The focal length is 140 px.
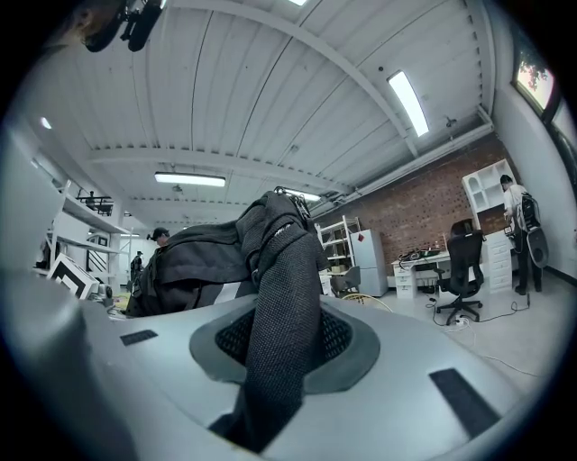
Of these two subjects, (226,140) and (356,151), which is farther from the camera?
(356,151)

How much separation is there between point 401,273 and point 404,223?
1.157 metres

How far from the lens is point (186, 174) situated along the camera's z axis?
182.6 cm

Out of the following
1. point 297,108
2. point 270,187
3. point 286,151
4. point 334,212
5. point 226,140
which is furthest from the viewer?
point 334,212

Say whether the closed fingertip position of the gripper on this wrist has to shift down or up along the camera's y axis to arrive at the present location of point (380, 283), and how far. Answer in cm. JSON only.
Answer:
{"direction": "down", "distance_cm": 114.8}

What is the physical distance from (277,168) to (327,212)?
2.612 m

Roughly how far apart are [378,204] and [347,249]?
1.418 metres

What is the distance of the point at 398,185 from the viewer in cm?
261.6

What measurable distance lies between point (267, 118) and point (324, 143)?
1.038 metres

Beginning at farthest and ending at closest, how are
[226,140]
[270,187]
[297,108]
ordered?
[270,187] → [226,140] → [297,108]

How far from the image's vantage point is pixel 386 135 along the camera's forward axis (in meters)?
1.790

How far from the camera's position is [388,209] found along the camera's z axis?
2.873 metres

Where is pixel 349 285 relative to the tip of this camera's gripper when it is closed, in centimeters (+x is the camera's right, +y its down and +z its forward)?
(119.0, 104.9, 225.2)

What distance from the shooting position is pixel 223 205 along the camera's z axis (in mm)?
3797

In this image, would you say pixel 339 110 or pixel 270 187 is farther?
pixel 270 187

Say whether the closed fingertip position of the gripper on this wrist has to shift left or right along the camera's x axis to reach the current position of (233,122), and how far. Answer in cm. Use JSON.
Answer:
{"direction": "left", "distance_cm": 70.5}

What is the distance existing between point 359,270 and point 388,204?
1796 millimetres

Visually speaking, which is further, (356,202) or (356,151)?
(356,202)

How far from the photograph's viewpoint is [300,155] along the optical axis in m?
2.306

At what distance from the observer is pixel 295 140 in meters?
1.943

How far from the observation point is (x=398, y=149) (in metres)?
2.110

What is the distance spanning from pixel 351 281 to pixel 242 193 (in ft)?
10.612

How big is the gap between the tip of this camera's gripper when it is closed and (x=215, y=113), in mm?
2103

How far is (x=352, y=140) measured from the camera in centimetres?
198.4

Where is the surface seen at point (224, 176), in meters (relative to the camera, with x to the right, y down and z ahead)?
(-1.319, -1.092, 2.582)

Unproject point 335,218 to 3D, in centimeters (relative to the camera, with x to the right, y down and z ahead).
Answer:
(158.1, -32.9, 429.7)

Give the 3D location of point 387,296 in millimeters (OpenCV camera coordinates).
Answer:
(2165, 1486, 2384)
